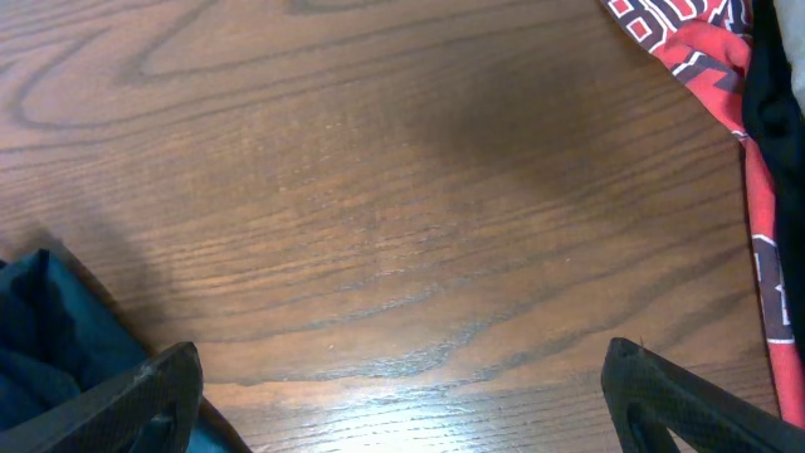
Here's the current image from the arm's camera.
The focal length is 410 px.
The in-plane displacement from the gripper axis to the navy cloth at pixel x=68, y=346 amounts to 8.8 inches to the left and 4.6 inches down.
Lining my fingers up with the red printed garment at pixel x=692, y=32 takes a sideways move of 5.6 inches to the right.
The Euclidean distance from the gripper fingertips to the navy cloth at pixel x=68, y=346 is 11.4 inches.
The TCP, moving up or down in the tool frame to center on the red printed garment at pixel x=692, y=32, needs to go 2.9 inches up.
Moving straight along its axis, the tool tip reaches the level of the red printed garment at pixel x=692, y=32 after 5.8 inches.
